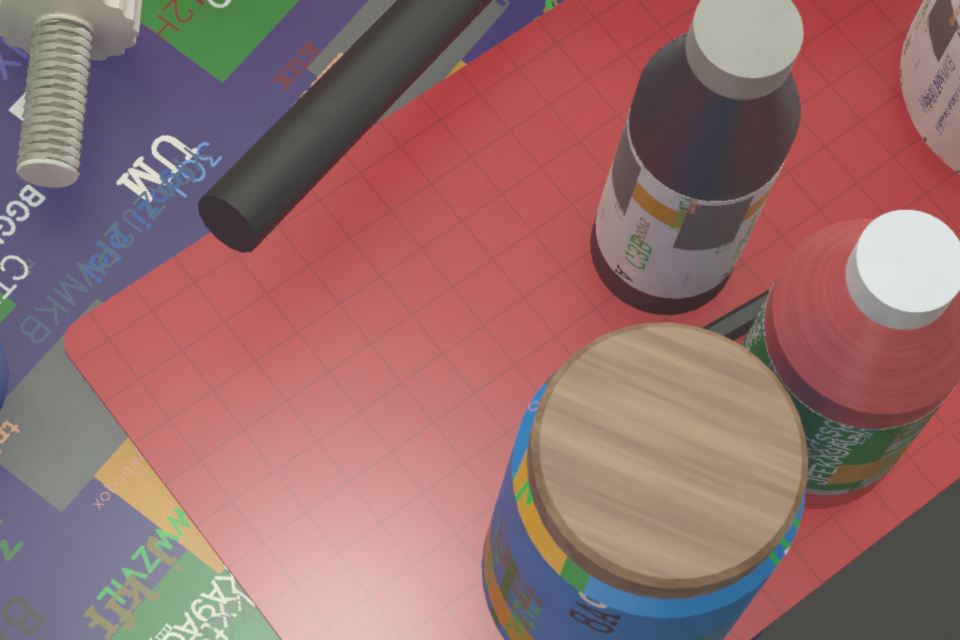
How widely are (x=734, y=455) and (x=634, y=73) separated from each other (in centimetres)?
21.5

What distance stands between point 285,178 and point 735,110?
137 mm

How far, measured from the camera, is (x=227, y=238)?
72.1cm

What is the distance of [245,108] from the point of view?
804mm

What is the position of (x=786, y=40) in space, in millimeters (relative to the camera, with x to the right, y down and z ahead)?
(83, -75, 655)

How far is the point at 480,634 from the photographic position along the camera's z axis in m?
0.744

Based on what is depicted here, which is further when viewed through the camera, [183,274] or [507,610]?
[183,274]

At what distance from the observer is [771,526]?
0.633m

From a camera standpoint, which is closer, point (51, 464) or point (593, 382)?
point (593, 382)

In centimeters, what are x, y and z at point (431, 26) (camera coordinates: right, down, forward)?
(-1.5, -9.1, 75.4)

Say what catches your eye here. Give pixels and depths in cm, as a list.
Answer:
- bolt (62, 75): 76.8 cm
- bottle (863, 344): 67.0 cm

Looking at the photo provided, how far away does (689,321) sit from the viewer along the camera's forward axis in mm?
787

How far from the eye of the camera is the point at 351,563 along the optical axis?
0.748 metres

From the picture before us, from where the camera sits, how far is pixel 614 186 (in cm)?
74.1

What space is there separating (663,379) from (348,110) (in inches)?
5.78

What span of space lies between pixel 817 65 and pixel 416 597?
0.231 meters

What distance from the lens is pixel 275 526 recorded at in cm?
75.1
